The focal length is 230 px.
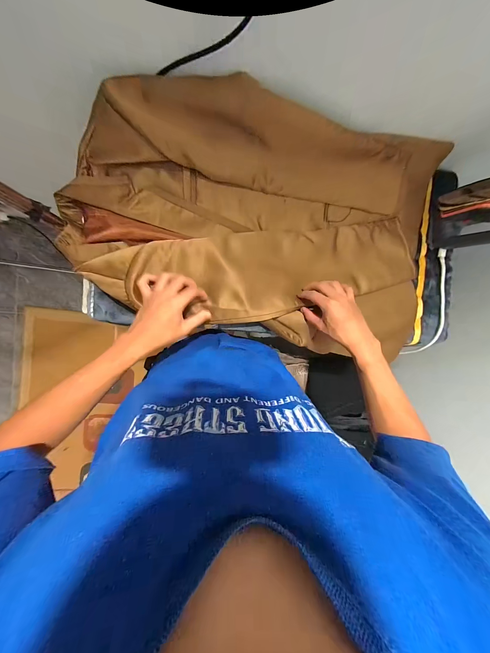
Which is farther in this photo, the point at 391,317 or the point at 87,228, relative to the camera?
the point at 391,317

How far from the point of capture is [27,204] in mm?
329

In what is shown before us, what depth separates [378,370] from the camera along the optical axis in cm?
37.5

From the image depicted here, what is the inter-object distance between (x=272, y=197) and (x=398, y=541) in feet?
1.718

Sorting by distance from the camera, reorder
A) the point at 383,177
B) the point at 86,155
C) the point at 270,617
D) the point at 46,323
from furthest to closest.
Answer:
the point at 46,323 → the point at 383,177 → the point at 86,155 → the point at 270,617

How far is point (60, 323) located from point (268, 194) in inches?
51.68

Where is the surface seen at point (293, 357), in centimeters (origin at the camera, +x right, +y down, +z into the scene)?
(20.4, 12.8, 97.0)

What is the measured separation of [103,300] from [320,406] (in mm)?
873

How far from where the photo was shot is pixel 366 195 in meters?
0.486

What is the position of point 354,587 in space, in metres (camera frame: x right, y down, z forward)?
(0.064, 0.151, 0.135)

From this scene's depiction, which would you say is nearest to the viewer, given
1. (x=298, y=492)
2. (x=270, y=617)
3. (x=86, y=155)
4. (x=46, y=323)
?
(x=270, y=617)

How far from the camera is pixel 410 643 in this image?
0.406 feet

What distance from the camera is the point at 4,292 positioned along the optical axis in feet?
4.046

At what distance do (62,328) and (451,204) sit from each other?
1.637m

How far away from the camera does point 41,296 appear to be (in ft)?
4.111

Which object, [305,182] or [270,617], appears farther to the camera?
[305,182]

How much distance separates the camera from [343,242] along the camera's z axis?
47.8cm

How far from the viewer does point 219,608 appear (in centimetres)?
12.3

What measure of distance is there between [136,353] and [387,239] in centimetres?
53.2

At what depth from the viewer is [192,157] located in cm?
40.7

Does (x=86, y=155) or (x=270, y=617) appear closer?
(x=270, y=617)

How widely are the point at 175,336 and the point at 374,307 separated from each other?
0.415 metres

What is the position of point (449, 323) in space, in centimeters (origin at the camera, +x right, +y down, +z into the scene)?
(48.2, -0.7, 54.9)
